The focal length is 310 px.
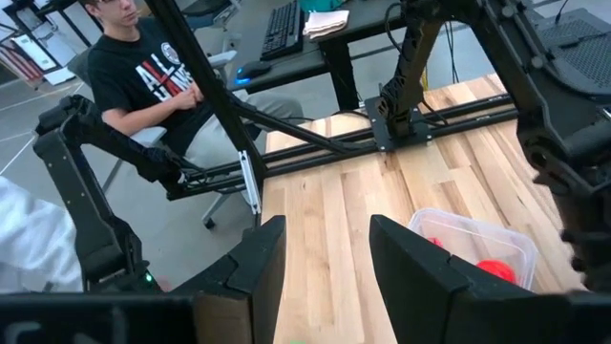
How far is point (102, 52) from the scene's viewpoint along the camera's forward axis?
1273 millimetres

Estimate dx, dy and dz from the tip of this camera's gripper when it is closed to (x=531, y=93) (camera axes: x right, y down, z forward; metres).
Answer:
(0.240, -0.106, 0.224)

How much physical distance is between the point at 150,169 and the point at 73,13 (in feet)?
12.457

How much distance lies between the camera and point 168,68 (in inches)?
56.73

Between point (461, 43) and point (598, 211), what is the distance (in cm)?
256.9

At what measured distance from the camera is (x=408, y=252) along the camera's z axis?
7.7 centimetres

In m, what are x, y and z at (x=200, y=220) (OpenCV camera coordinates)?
(-0.660, 0.302, 1.989)

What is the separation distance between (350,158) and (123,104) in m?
1.063

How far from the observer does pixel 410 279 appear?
0.250 ft

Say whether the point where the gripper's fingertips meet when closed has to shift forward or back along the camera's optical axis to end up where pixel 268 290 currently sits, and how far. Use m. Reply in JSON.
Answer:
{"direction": "back", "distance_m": 0.037}

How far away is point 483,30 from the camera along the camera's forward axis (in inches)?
13.81

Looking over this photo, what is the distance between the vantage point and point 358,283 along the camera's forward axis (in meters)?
0.552

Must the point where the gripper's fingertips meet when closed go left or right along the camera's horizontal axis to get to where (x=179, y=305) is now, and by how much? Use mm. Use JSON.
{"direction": "left", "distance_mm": 24}

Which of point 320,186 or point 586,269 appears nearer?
point 586,269

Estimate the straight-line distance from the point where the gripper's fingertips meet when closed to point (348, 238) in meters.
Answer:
0.529

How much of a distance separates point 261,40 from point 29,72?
166.57 inches

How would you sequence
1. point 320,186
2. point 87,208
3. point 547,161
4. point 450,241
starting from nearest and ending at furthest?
point 547,161, point 87,208, point 450,241, point 320,186

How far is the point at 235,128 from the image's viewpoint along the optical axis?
0.686m

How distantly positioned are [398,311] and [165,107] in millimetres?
1467

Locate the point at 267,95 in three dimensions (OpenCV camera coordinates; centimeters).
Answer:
(-15.6, -35.5, 139.9)

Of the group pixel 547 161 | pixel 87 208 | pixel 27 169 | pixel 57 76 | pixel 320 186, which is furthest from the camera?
pixel 57 76

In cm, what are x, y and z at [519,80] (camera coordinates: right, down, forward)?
(24.2, -10.3, 33.9)

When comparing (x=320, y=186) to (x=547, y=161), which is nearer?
(x=547, y=161)

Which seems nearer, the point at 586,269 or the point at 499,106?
the point at 586,269

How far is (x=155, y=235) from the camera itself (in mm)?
2016

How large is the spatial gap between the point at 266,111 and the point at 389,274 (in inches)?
53.48

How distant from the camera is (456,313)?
58mm
